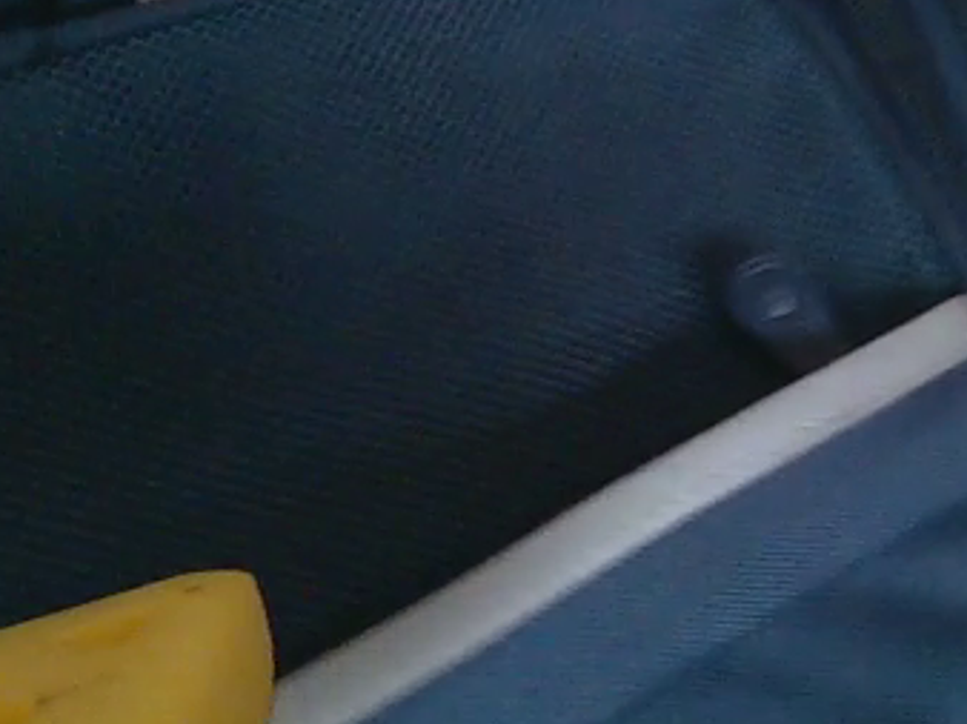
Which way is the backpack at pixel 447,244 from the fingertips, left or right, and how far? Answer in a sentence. The side offset from the fingertips to the backpack at pixel 447,244 works out to 1.2 in left.
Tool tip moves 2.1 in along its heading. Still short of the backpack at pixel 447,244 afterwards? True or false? true
